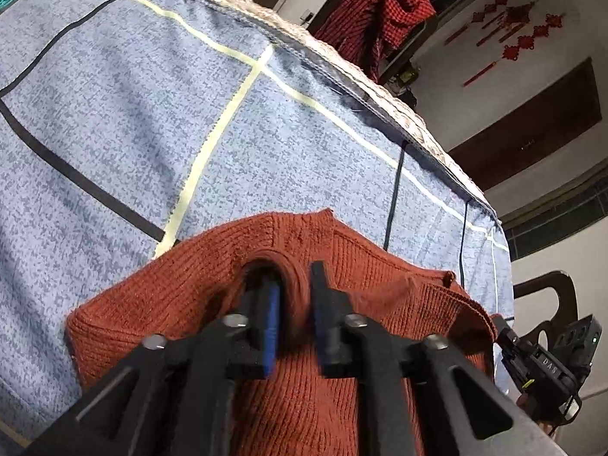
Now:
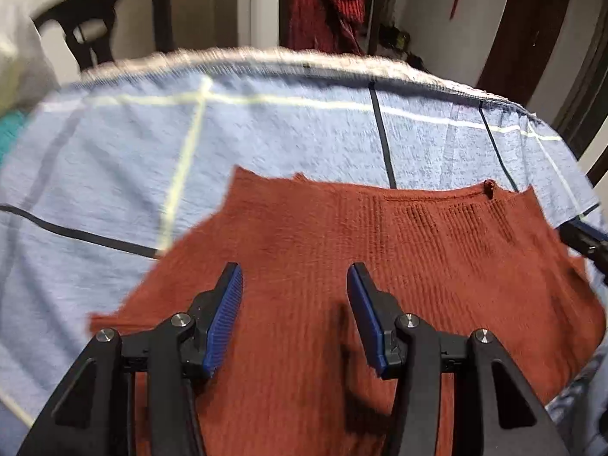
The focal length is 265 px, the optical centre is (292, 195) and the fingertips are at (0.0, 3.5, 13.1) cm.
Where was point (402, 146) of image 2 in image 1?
[404, 212]
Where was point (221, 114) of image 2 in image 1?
[270, 96]
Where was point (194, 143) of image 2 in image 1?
[233, 115]
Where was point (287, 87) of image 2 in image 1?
[340, 106]
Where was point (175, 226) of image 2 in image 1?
[190, 210]
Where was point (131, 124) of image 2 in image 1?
[170, 53]
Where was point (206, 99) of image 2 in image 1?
[261, 71]
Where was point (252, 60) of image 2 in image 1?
[322, 58]
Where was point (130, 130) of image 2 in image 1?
[166, 59]
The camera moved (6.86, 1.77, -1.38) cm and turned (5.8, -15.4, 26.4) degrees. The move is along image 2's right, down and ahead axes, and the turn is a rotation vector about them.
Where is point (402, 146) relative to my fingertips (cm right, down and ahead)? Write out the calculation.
In image 1: (404, 212)
Lens distortion: small
With the camera's turn undone = (404, 212) rotated by (-5.8, 15.4, -26.4) degrees = (501, 165)
Shift in x = 501 - 402 = 99 px
Pixels from centre = 501 - 292 = 209 px
Depth = (focal length * move right - pixels from centre * move ahead) / shift = (265 * 6.86 - 209 * (-1.38)) / 99 = (1817.9 - (-288.42)) / 99 = 2106.32 / 99 = 21.3 cm
Right of the camera ~ 9.5 cm
Down from the camera ~ -4.3 cm
Offset = (right, down, depth) - fingertips = (9.5, -4.3, 21.3) - (0.0, 3.5, 13.1) = (9.5, -7.8, 8.2) cm
Between the fingers? no
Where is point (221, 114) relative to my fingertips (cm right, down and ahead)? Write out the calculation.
In image 1: (270, 96)
Lens distortion: small
With the camera's turn undone = (270, 96) rotated by (-5.8, 15.4, -26.4) degrees = (304, 129)
Shift in x = 304 - 221 = 83 px
Pixels from centre = 304 - 292 = 12 px
Depth = (focal length * move right - pixels from centre * move ahead) / shift = (265 * 6.86 - 12 * (-1.38)) / 83 = (1817.9 - (-16.56)) / 83 = 1834.46 / 83 = 22.1 cm
Right of the camera ~ -6.3 cm
Down from the camera ~ -7.3 cm
Offset = (right, down, depth) - fingertips = (-6.3, -7.3, 22.1) - (0.0, 3.5, 13.1) = (-6.3, -10.8, 9.0) cm
Between the fingers? no
